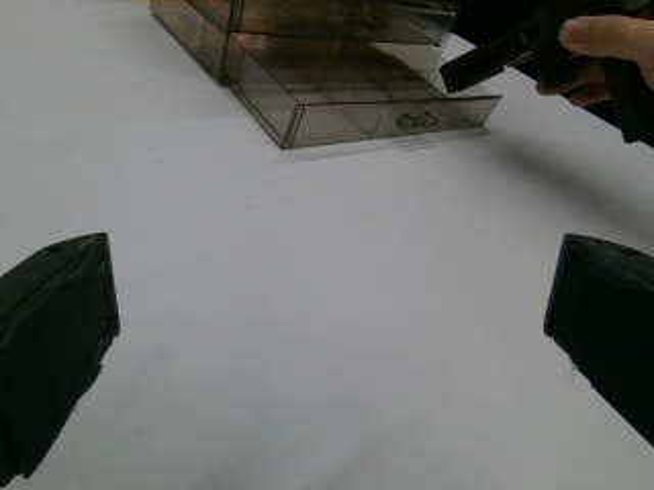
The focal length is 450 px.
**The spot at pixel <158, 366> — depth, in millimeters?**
Approximately 147 millimeters.

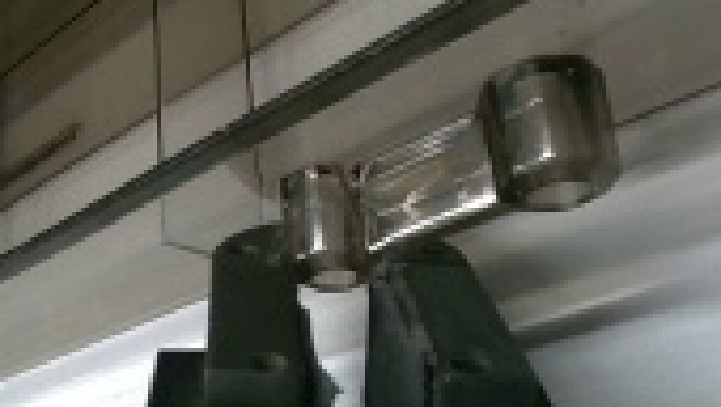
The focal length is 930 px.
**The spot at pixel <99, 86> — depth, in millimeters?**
Approximately 165 millimeters.

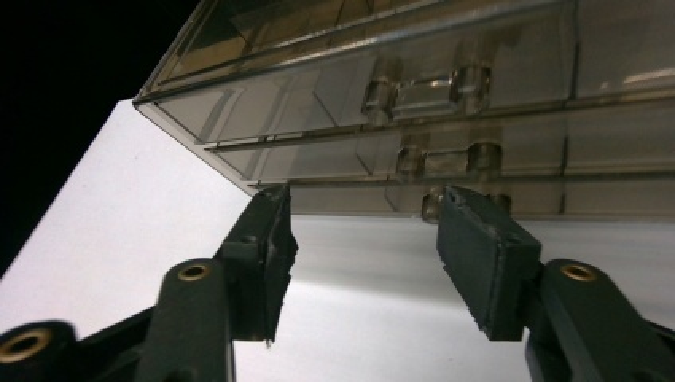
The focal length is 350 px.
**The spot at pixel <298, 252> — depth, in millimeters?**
Approximately 197 millimeters.

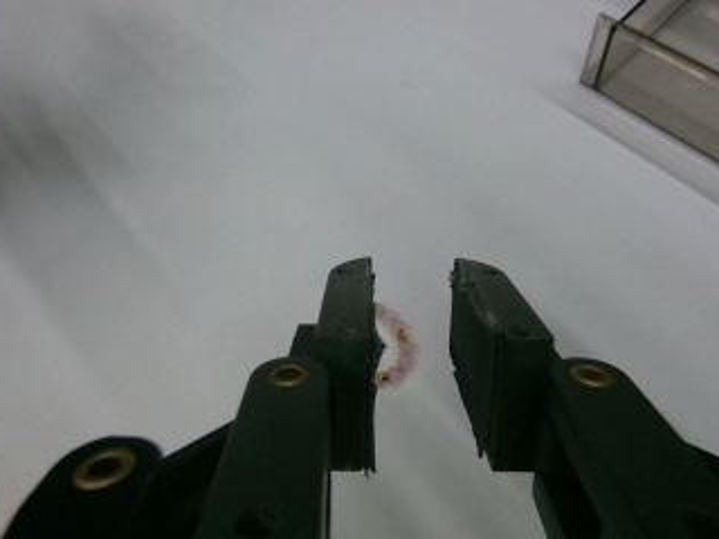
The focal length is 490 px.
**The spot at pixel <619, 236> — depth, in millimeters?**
Approximately 156 millimeters.

